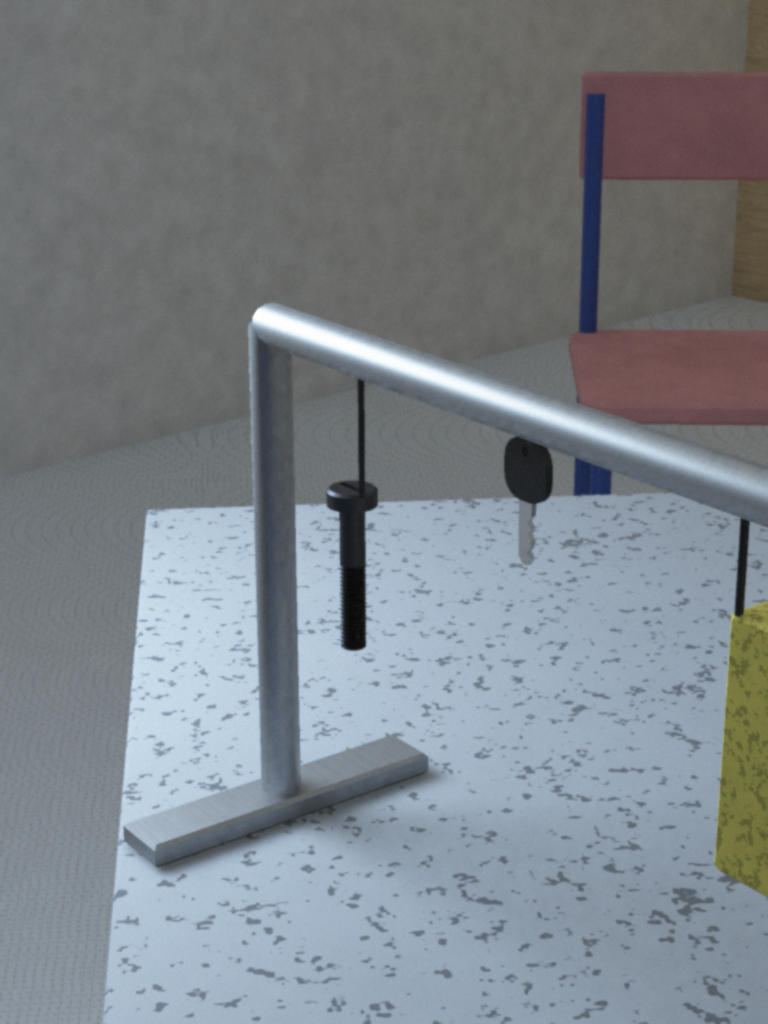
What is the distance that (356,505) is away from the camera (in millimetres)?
811

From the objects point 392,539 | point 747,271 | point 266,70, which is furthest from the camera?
point 747,271

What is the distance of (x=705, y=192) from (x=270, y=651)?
427.4 cm

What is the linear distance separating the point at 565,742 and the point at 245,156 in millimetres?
3051

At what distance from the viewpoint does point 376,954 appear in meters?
0.803

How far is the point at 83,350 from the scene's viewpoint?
12.264 ft

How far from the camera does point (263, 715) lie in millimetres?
902

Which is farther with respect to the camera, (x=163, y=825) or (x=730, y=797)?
(x=163, y=825)

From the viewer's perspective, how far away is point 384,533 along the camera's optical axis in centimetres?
129.7

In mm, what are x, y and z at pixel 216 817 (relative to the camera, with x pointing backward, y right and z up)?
(-892, -80, -146)

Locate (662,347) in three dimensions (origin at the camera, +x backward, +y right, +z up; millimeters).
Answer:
(-2790, 415, 245)

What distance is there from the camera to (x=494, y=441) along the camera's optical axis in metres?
3.892

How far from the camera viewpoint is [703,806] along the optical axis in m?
0.926

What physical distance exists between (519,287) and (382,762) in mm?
3693

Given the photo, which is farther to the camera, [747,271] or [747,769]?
[747,271]

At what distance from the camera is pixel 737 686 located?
0.644m

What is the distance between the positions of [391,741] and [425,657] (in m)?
0.136

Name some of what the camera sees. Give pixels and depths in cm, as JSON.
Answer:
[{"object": "bolt", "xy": [352, 557], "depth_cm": 82.5}]
